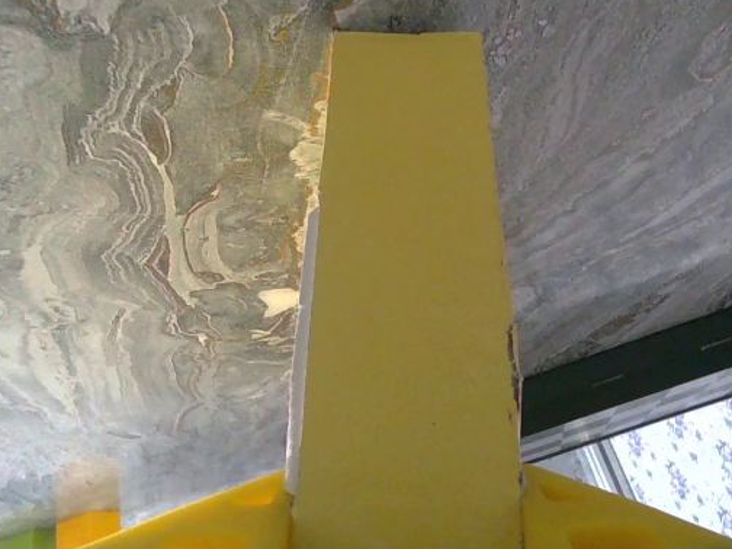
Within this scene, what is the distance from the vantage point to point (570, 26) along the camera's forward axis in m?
0.13

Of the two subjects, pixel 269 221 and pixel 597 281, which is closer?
pixel 269 221

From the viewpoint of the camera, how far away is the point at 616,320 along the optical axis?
352 millimetres

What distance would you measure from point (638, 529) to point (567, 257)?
7.69 inches

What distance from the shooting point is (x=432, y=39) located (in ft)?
0.36

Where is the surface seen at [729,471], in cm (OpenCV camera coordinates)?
(39.2, 21.2, 58.8)

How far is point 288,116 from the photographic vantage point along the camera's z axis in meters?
0.14

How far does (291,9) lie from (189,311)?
123mm

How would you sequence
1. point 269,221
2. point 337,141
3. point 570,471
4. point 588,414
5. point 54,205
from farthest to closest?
1. point 570,471
2. point 588,414
3. point 269,221
4. point 54,205
5. point 337,141

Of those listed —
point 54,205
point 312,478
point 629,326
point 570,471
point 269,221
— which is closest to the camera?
point 312,478

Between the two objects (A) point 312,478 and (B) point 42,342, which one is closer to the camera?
(A) point 312,478

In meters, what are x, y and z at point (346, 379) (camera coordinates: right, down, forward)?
(-0.003, 0.015, 0.080)

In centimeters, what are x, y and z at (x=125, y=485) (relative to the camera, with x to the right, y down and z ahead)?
(-16.4, 14.5, 39.3)

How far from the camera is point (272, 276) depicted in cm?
19.7

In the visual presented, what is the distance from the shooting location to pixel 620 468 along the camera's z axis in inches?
32.00

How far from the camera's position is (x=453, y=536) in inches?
2.76

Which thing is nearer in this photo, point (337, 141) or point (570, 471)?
point (337, 141)

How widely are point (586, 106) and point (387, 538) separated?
133 mm

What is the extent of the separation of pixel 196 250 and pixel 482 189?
0.345 feet

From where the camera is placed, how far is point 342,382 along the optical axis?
0.08 meters

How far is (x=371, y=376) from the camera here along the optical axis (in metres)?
0.08

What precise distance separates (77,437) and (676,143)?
295mm

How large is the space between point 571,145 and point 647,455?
27.94 inches
